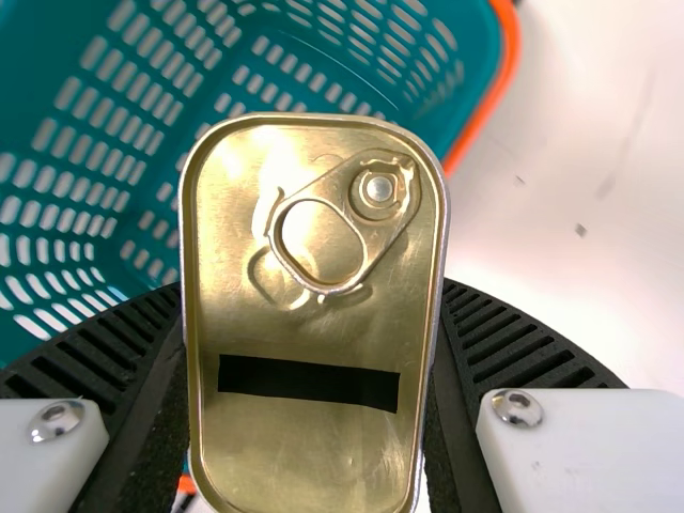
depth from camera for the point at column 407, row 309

About 0.093 m.

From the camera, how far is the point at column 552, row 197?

About 0.305 m.

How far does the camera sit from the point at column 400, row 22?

About 0.329 m.

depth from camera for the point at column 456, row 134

About 0.237 m.

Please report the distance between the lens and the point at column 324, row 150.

About 0.091 m.

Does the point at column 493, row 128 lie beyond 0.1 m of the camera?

Yep.

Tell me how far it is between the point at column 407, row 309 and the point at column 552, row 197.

About 0.260 m.

